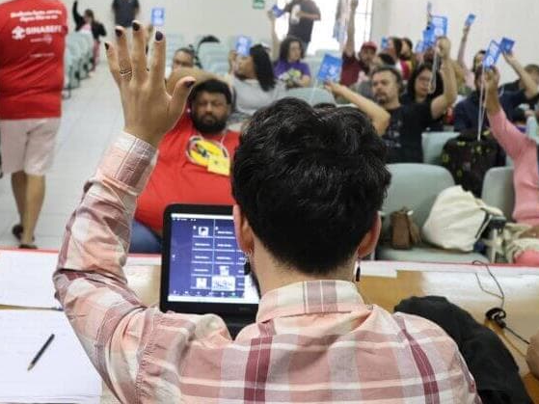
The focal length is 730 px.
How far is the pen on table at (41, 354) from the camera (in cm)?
170.7
